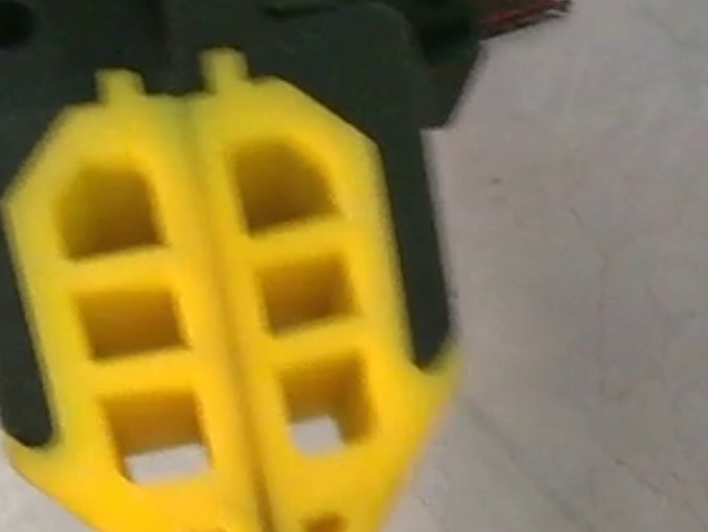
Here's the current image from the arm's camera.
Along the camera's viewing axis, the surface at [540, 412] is 33.8 cm out.
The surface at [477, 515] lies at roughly 31.2 cm from the camera.
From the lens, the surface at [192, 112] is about 10.2 cm away.
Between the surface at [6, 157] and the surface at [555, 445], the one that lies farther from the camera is the surface at [555, 445].
